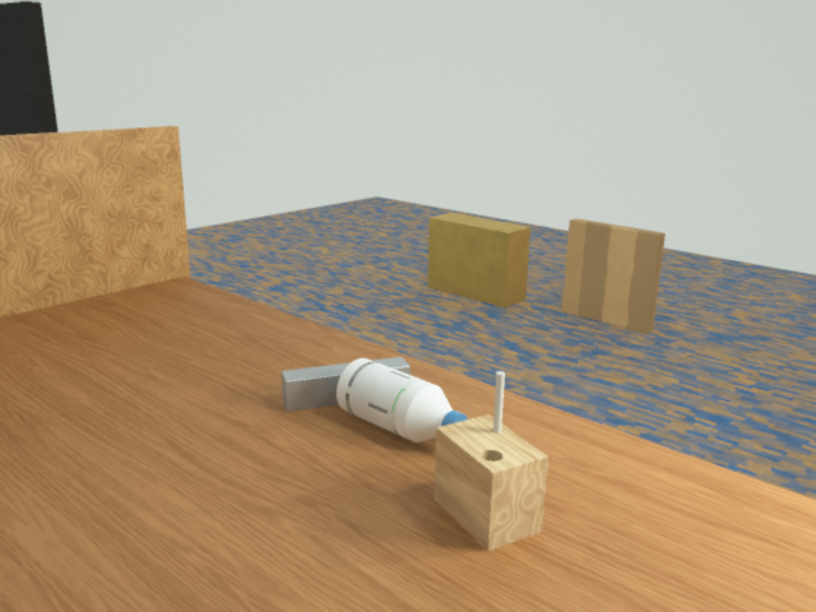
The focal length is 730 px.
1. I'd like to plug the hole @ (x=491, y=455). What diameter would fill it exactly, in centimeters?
1.9
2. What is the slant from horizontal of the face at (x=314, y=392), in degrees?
90
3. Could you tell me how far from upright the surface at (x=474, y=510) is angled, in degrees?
0
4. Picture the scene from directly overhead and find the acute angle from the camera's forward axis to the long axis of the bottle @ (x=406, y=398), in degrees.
48
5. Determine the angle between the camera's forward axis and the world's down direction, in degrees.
72
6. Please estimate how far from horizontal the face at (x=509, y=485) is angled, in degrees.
90
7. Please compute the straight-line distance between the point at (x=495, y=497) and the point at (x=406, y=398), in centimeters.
19.2
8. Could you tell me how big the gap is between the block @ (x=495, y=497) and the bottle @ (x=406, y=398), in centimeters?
5.2
